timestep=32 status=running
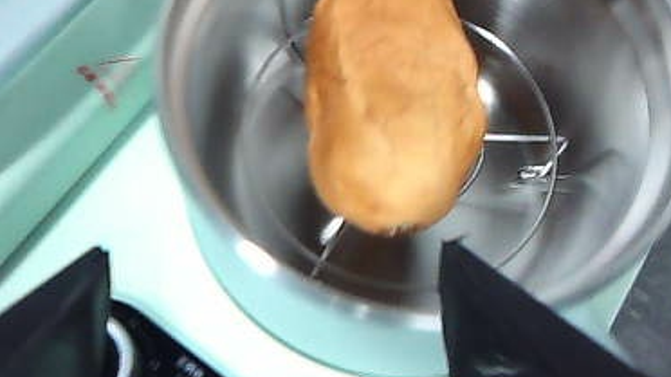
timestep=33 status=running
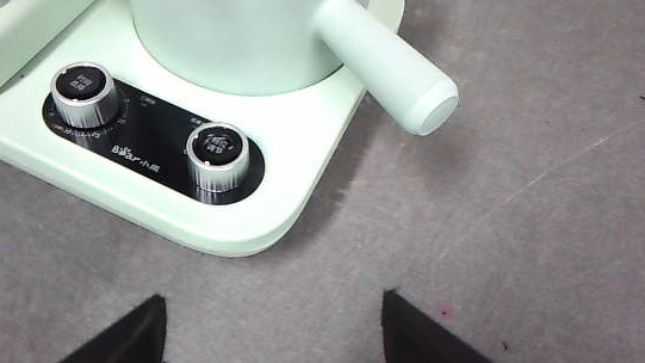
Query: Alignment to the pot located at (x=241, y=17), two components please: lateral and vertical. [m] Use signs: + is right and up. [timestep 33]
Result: [-0.017, +0.051]
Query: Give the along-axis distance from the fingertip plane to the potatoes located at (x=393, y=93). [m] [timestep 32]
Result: 0.112
